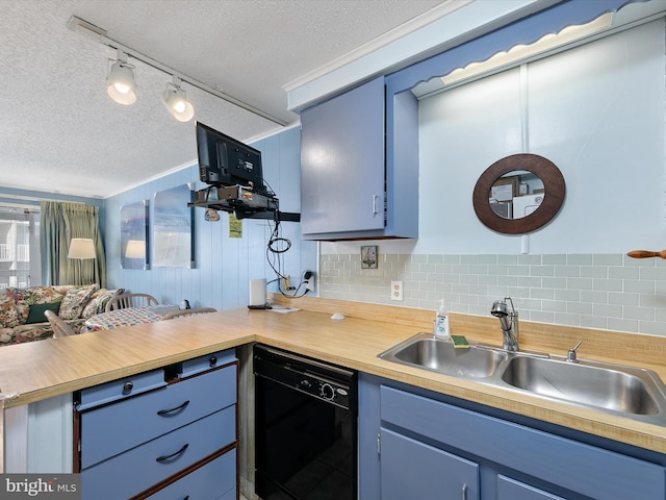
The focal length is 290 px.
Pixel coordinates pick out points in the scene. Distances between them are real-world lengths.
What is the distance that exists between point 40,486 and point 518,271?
6.22 ft

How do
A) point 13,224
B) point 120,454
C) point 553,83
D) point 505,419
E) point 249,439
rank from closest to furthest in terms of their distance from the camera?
point 505,419, point 120,454, point 553,83, point 249,439, point 13,224

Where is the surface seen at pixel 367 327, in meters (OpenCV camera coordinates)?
(0.19, 0.42, 1.61)

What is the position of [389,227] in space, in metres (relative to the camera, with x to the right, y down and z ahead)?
(0.28, -0.11, 1.44)

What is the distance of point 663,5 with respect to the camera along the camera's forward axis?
40.4 inches

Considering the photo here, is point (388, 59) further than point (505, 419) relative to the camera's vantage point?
Yes

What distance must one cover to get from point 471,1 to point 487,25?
12 cm

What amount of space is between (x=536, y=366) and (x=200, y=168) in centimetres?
169

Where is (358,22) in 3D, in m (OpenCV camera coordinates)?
(0.11, -1.01, 1.31)

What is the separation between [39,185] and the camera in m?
4.34

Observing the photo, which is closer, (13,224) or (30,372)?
(30,372)

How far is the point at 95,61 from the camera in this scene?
5.07ft

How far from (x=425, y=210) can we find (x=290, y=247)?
1072mm

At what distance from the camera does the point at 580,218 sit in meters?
1.21

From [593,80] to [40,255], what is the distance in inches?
256

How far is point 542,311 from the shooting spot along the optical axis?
1.28m

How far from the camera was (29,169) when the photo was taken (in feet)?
11.5

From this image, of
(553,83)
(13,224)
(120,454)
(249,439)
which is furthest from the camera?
(13,224)

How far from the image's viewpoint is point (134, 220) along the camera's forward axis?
13.5 feet

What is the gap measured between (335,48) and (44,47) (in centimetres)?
139

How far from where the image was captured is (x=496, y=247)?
1402mm

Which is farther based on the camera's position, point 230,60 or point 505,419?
point 230,60

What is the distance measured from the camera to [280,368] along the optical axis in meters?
1.36
